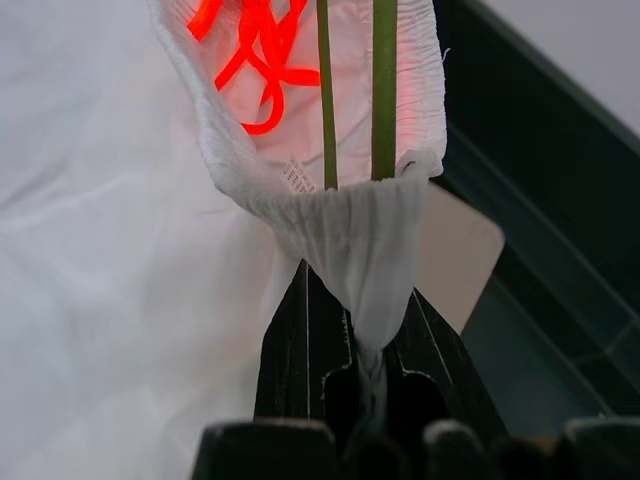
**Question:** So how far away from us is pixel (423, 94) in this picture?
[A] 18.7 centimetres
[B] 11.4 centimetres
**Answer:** [B] 11.4 centimetres

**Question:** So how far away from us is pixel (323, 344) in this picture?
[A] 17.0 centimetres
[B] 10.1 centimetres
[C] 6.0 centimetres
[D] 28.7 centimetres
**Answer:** [C] 6.0 centimetres

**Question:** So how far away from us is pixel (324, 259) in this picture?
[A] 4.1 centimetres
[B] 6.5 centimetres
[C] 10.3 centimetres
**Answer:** [B] 6.5 centimetres

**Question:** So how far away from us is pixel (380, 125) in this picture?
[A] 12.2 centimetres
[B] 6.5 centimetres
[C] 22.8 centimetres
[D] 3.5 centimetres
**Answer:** [B] 6.5 centimetres

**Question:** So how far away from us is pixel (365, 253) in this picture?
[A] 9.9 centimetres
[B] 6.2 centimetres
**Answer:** [B] 6.2 centimetres

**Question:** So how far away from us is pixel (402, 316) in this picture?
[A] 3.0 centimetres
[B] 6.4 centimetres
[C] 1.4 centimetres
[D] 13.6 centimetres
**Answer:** [B] 6.4 centimetres

